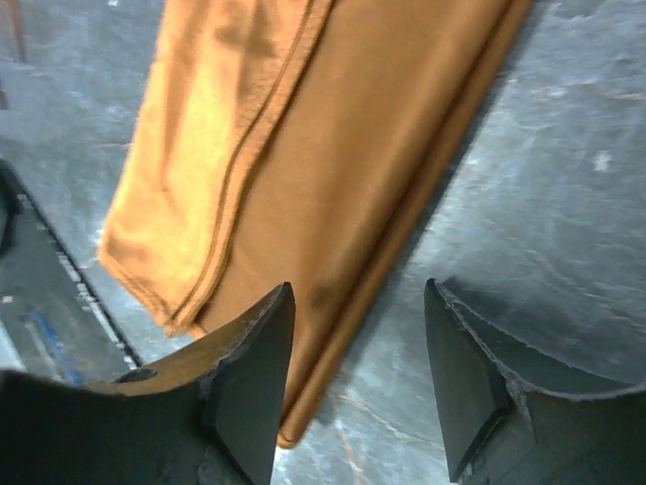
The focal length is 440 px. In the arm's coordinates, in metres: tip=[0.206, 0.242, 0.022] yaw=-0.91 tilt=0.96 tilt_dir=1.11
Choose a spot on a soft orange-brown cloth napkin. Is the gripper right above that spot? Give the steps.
Soft orange-brown cloth napkin: at (311, 101)
Spot straight below the gripper: (380, 287)
Gap right in the picture ≈ -0.027 m
Gap up in the picture ≈ 0.070 m
Picture right, in the arm's axes = (cos(yaw), sin(yaw)) = (cos(-0.91), sin(-0.91)) = (0.614, -0.790)
Picture up, in the arm's axes = (-sin(yaw), cos(yaw)) = (0.790, 0.614)
Move = gap right * picture right + gap up * picture up = -0.027 * (0.614, -0.790) + 0.070 * (0.790, 0.614) = (0.039, 0.064) m
Goal = tip + move = (0.206, 0.242) + (0.039, 0.064) = (0.245, 0.306) m
Distance to move = sqrt(0.039^2 + 0.064^2) = 0.075 m
Lined up (within 0.02 m)? 0.075 >= 0.02, so no
